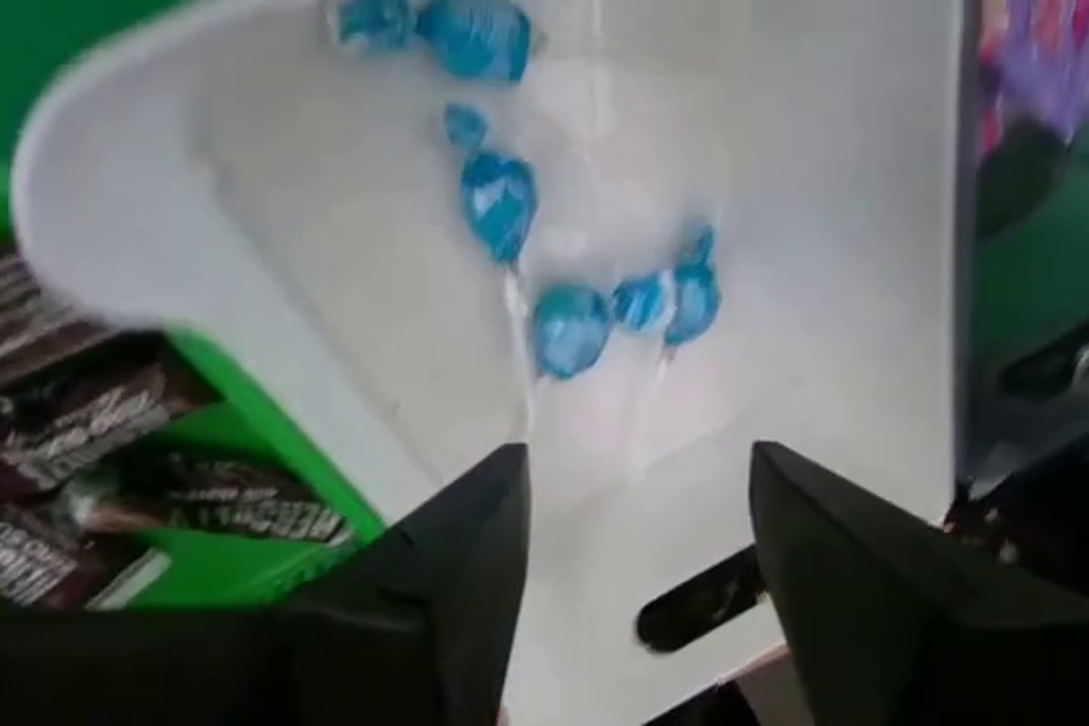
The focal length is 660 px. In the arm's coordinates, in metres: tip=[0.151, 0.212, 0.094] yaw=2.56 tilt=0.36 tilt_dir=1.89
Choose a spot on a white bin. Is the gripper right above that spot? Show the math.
White bin: pixel (791, 240)
Spot straight below the gripper: (530, 253)
Gap right in the picture ~ 0.082 m
Gap up in the picture ~ -0.004 m
Picture right, in the arm's axes = (cos(yaw), sin(yaw)) = (cos(2.56), sin(2.56)) = (-0.836, 0.549)
Picture up, in the arm's axes = (-sin(yaw), cos(yaw)) = (-0.549, -0.836)
Move = gap right * picture right + gap up * picture up = 0.082 * (-0.836, 0.549) + (-0.004) * (-0.549, -0.836) = (-0.066, 0.048) m
Goal = tip + move = (0.151, 0.212) + (-0.066, 0.048) = (0.085, 0.260) m
Length of the move = sqrt((-0.066)**2 + 0.048**2) = 0.082 m
Lined up (within 0.02 m)? 0.082 >= 0.02, so no
